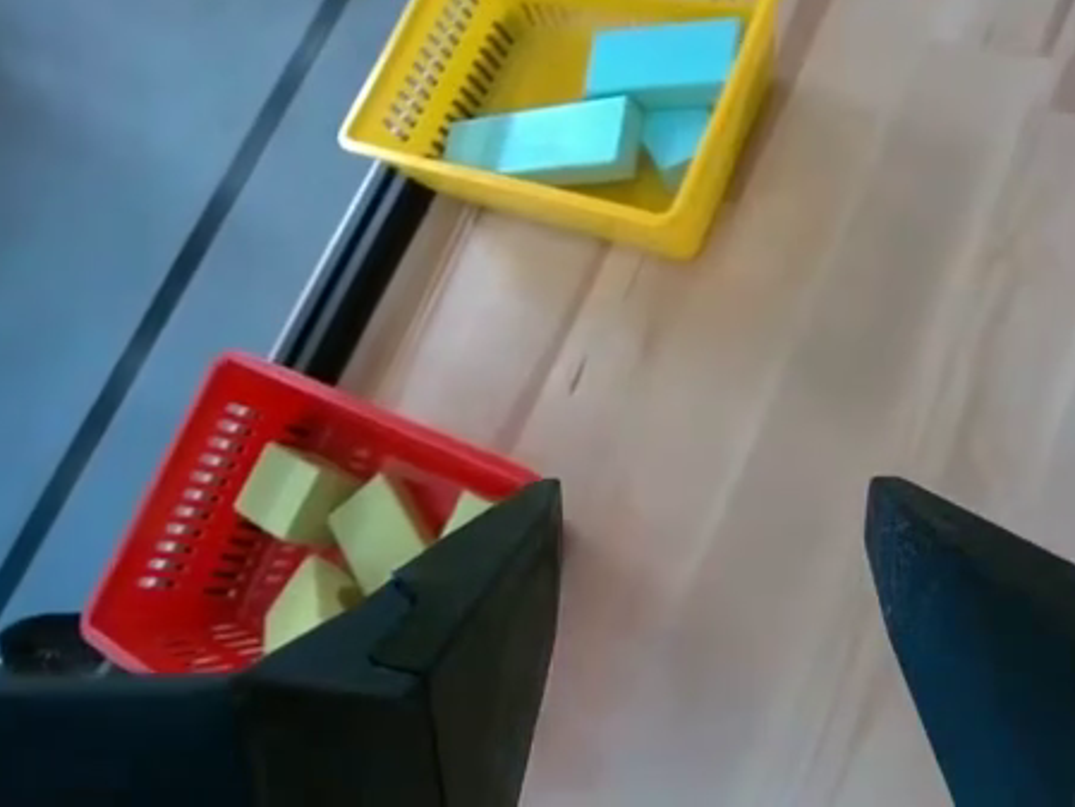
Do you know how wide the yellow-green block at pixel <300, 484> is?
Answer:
Best guess: 0.035 metres.
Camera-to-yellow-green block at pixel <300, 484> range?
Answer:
0.292 metres.
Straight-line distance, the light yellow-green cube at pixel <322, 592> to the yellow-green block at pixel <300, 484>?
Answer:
That's roughly 0.048 metres.
